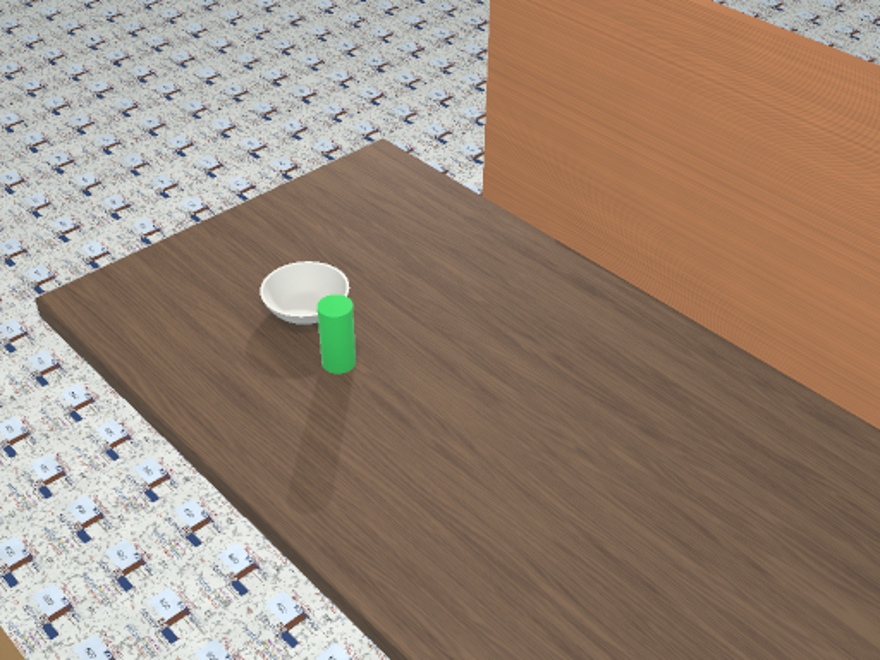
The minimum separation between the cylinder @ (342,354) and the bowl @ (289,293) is 2.9 centimetres.
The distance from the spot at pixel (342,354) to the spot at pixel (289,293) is 14.2 centimetres.
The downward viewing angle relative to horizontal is 41°.
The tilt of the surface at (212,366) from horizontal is 0°.
